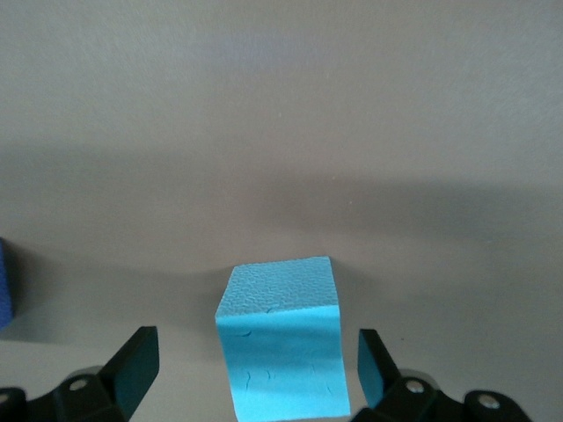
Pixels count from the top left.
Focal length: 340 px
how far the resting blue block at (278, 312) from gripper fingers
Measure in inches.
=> 0.8 inches.
